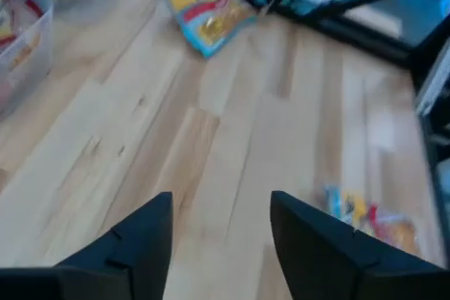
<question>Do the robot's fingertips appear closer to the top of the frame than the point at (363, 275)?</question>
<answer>Yes.</answer>
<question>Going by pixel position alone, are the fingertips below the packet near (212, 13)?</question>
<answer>Yes.</answer>
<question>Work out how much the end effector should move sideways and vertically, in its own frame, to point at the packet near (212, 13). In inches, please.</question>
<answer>It's 0.7 inches right and 3.6 inches up in the gripper's frame.</answer>
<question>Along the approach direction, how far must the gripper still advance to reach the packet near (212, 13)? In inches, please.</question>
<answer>About 16.6 inches along the axis.</answer>
